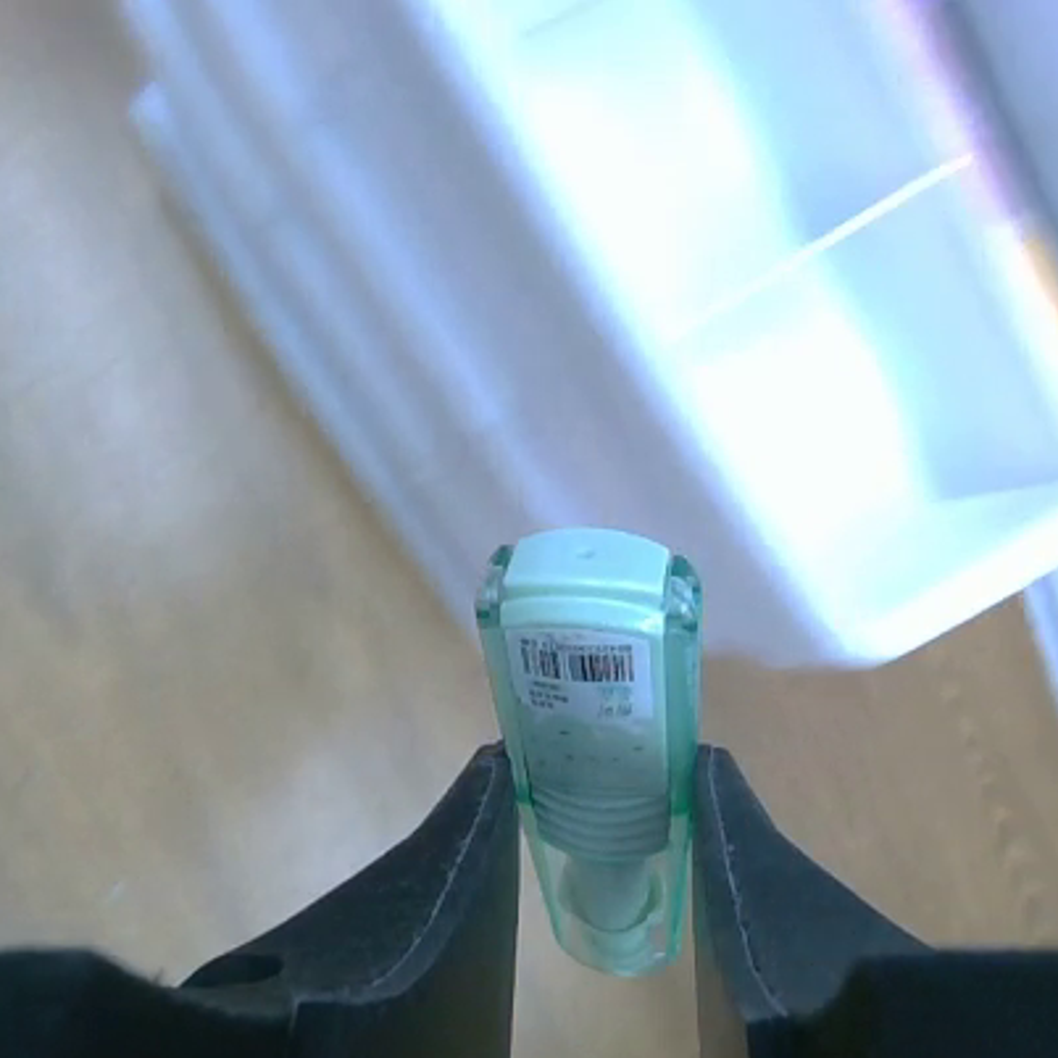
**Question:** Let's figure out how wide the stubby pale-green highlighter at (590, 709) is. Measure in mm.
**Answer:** 24 mm

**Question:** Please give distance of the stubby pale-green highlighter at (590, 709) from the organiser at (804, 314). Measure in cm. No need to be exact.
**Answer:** 12 cm

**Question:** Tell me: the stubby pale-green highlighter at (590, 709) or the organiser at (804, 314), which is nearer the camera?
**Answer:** the stubby pale-green highlighter

